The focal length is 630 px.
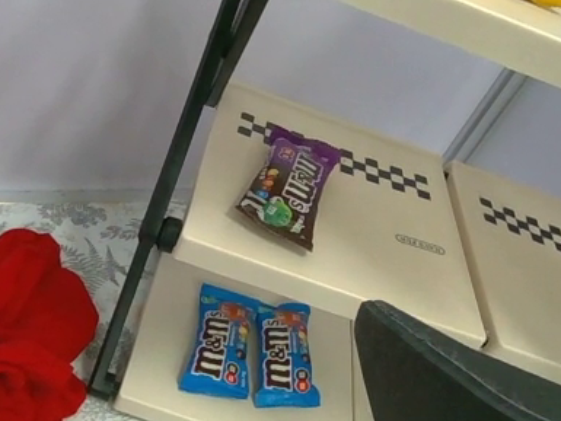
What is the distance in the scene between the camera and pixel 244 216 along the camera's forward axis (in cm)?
46.3

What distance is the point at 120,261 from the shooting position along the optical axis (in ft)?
2.288

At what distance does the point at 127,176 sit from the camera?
2.574 feet

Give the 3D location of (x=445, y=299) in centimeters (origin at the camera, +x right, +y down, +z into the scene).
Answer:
(11.8, 6.6, 48.1)

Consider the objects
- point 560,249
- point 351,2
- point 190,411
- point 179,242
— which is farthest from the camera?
point 560,249

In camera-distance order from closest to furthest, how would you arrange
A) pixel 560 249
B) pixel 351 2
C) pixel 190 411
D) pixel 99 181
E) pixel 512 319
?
pixel 351 2 < pixel 512 319 < pixel 190 411 < pixel 560 249 < pixel 99 181

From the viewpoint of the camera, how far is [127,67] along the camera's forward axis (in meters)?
0.678

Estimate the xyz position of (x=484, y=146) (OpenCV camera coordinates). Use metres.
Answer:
(0.311, -0.099, 1.032)

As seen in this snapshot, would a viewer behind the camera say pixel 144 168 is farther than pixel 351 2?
Yes

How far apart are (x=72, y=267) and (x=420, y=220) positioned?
36.5 cm

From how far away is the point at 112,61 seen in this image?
2.181ft

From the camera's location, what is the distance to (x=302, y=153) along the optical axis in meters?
0.529

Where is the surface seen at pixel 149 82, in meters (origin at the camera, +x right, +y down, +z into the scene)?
(-0.150, -0.146, 0.703)

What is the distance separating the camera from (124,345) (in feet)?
1.971

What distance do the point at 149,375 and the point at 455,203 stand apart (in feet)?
1.063

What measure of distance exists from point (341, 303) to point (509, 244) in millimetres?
207

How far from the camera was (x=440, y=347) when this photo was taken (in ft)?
0.367

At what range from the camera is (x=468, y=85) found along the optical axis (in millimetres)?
959

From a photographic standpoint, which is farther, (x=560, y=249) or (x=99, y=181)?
(x=99, y=181)

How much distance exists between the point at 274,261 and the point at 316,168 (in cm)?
11.4

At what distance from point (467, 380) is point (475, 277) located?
0.446 m

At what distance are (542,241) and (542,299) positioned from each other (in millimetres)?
92

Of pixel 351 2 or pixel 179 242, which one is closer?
pixel 351 2
